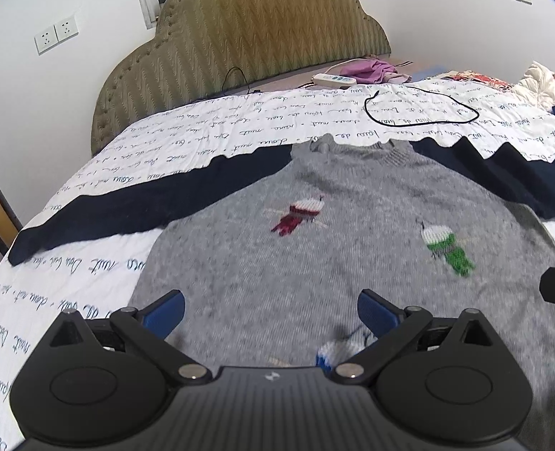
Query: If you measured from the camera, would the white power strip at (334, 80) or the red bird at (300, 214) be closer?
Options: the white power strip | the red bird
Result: the red bird
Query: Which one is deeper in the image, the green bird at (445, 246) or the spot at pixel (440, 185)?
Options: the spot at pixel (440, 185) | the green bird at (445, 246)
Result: the spot at pixel (440, 185)
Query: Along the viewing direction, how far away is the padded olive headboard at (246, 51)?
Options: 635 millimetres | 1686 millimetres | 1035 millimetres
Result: 1035 millimetres
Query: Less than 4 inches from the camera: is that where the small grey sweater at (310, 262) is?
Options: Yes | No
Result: No
